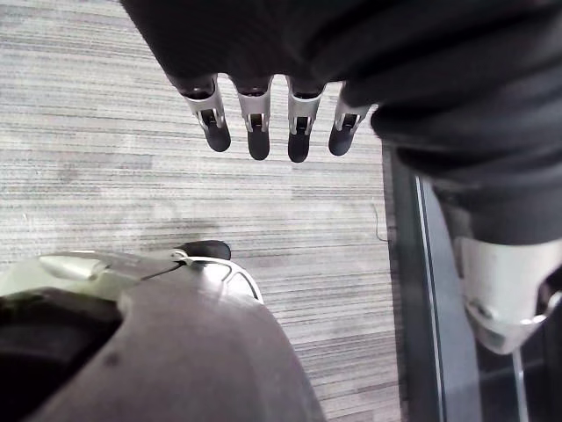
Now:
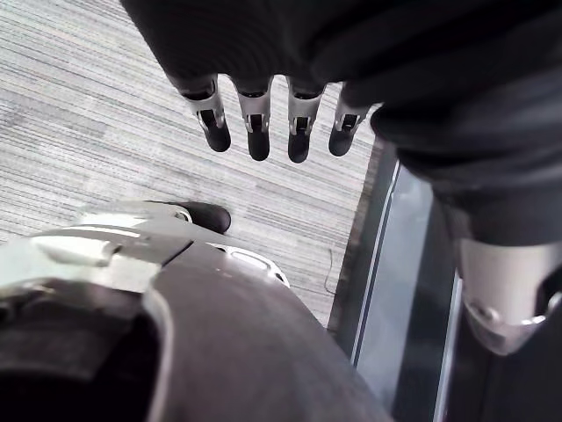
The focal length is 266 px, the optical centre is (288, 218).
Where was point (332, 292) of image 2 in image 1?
[385, 240]
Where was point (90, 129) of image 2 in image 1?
[139, 164]
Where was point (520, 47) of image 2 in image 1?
on the gripper
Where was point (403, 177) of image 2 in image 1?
hidden
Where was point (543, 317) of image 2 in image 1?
on the gripper
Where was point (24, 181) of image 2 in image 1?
[99, 227]
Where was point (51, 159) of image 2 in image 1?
[115, 200]
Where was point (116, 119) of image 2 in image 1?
[157, 147]
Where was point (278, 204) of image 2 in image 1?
[316, 178]
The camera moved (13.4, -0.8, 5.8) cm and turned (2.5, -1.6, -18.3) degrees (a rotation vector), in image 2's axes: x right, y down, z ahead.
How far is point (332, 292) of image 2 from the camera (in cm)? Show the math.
Match in image 1: (385, 240)
Lens distortion: small
Corrected for the turn = (385, 240) rotated by (-2.5, 1.6, 18.3) degrees = (380, 283)
Disparity in x = 380 − 332 = 48 px
Pixels from centre = 380 − 288 = 92 px
Depth = (focal length × move right − pixels from centre × move ahead) ÷ disparity = (266 × 13.4 − 92 × 5.8) ÷ 48 = (3564.4 − 533.6) ÷ 48 = 3030.8 ÷ 48 = 63.1 cm
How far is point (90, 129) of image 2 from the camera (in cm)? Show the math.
Match in image 1: (139, 164)
Lens distortion: small
Corrected for the turn = (139, 164) rotated by (-2.5, 1.6, 18.3) degrees = (172, 135)
Disparity in x = 172 − 90 = 82 px
Pixels from centre = 172 − 288 = -116 px
Depth = (focal length × move right − pixels from centre × move ahead) ÷ disparity = (266 × 13.4 − (-116) × 5.8) ÷ 82 = (3564.4 − (-672.8)) ÷ 82 = 4237.2 ÷ 82 = 51.7 cm
